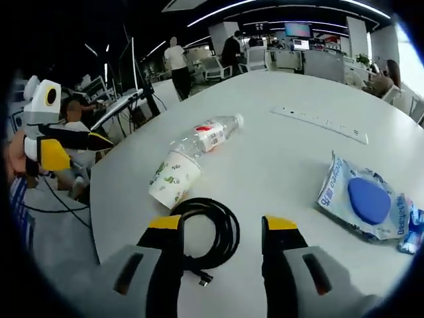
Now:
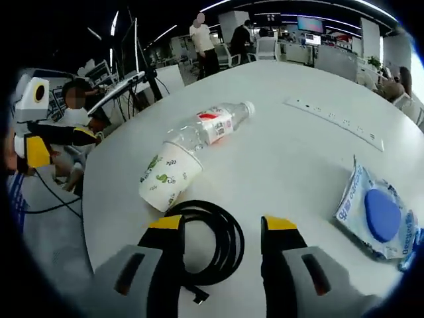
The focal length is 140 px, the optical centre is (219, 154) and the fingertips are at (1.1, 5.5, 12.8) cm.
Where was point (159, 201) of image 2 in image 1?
[167, 199]
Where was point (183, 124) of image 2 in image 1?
[184, 136]
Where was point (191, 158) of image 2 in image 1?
[192, 163]
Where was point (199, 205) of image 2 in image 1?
[200, 202]
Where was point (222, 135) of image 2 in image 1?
[216, 144]
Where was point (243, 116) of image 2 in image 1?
[233, 127]
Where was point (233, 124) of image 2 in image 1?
[225, 134]
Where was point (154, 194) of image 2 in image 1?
[162, 193]
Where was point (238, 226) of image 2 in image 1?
[234, 217]
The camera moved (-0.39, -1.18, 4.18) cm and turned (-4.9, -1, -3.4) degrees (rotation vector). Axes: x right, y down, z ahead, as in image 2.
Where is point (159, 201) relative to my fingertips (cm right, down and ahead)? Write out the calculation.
Same point in image 1: (167, 199)
Lens distortion: significant, but it mostly cancels in the depth
Corrected for the turn = (167, 199) rotated by (4.9, 1, 3.4) degrees = (169, 183)
Disparity in y = 183 - 201 = -18 px
Pixels from centre = 183 - 154 = 29 px
Depth = (focal length * move down - pixels from centre * move ahead) / disparity = (140 * (-1.18) - 29 * 4.18) / (-18) = (-165.2 - 121.22) / (-18) = -286.42 / (-18) = 15.9 cm
Right of the camera: about -7.6 cm
Down from the camera: about 6.1 cm
From the fingertips = (right, down, depth) - fingertips = (-7.6, 6.1, 15.9) - (1.1, 5.5, 12.8) = (-8.7, 0.6, 3.1) cm
Would the fingertips close on that exact spot? no
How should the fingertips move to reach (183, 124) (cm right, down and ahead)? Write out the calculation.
Same point in image 1: (184, 136)
Lens distortion: small
Corrected for the turn = (184, 136) rotated by (4.9, 1, 3.4) degrees = (188, 122)
Disparity in x = 188 - 183 = 5 px, too small to triangulate
Depth: about 22.2 cm
Right of the camera: about -5.9 cm
Down from the camera: about -4.8 cm
From the fingertips = (right, down, depth) - fingertips = (-5.9, -4.8, 22.2) - (1.1, 5.5, 12.8) = (-7.0, -10.3, 9.4) cm
Would the fingertips close on that exact spot? no
